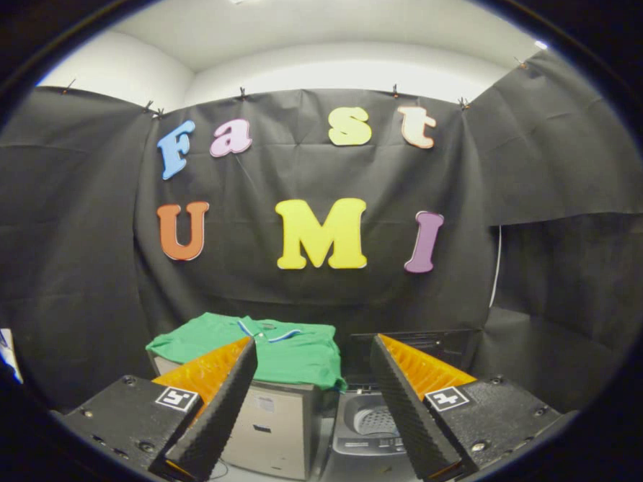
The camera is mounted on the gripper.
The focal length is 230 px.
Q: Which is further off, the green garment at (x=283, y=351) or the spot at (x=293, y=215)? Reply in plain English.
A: Ranking the green garment at (x=283, y=351) and the spot at (x=293, y=215) by depth, the farther comes out as the spot at (x=293, y=215).
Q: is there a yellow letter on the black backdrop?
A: yes, there is
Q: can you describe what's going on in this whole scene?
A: a two-fingered gripper with orange parts points toward a black cloth backdrop with colorful letters stuck on it. below the letters, a green piece of clothing is laid over a light-colored boxy object, with a dark grey device beside it. the view is through a round fisheye lens, so the corners are dark.
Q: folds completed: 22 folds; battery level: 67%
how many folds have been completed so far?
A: 22 folds have been completed.
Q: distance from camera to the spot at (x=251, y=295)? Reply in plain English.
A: The depth of the spot at (x=251, y=295) is 0.970 metres.
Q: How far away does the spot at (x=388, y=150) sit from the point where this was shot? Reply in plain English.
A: The scene depth at the spot at (x=388, y=150) is 0.866 metres.
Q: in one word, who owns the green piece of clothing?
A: unknown
